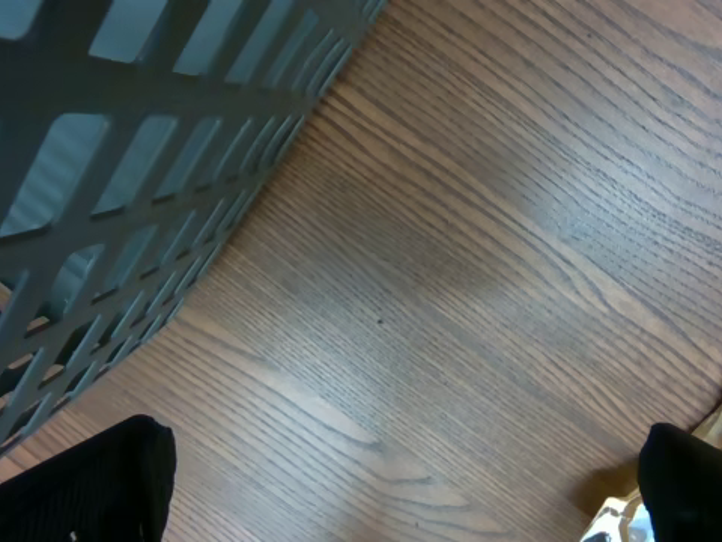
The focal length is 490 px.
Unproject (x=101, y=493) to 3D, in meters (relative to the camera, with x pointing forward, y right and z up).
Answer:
(0.080, -0.041, -0.035)

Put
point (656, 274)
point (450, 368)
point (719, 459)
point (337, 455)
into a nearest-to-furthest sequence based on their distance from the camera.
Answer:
1. point (719, 459)
2. point (656, 274)
3. point (450, 368)
4. point (337, 455)

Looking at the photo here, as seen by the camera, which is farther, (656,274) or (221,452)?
(221,452)

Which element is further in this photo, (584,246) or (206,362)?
(206,362)

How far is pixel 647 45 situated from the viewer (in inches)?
8.73

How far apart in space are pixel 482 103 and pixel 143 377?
10.67 inches

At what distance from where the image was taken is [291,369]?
1.005 ft

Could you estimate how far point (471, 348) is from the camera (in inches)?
10.91

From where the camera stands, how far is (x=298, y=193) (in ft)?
0.913

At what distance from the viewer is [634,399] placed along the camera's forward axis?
0.262 m

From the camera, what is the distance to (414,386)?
291mm

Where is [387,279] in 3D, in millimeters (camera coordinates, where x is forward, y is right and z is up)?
(279, 15, -5)

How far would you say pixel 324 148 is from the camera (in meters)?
0.269

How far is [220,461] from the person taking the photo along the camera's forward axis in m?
0.336

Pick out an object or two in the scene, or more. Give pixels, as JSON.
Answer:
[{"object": "grey basket", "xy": [190, 113]}]

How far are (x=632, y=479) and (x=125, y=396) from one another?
1.070 ft

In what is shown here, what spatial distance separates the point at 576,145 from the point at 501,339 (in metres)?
0.112

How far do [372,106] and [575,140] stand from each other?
4.18 inches
